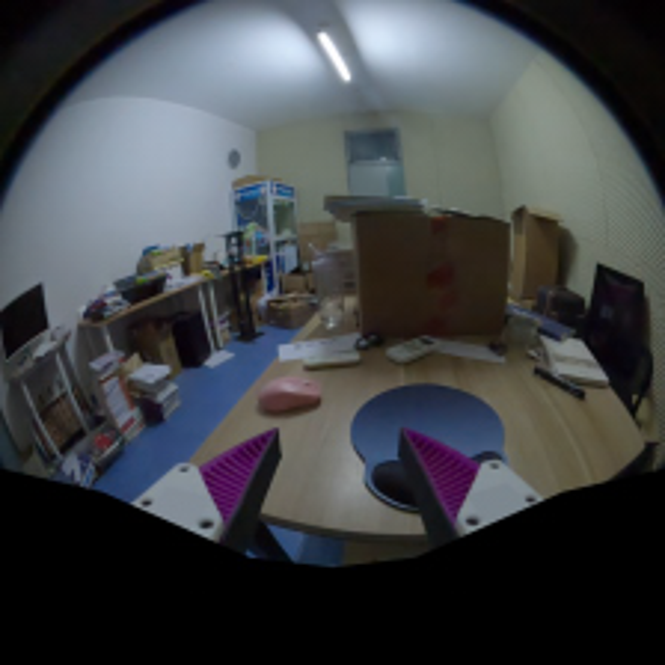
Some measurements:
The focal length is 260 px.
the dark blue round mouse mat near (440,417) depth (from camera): 0.4 m
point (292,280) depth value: 3.3 m
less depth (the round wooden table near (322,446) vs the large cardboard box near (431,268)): The round wooden table
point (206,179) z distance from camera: 2.6 m
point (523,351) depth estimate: 0.5 m
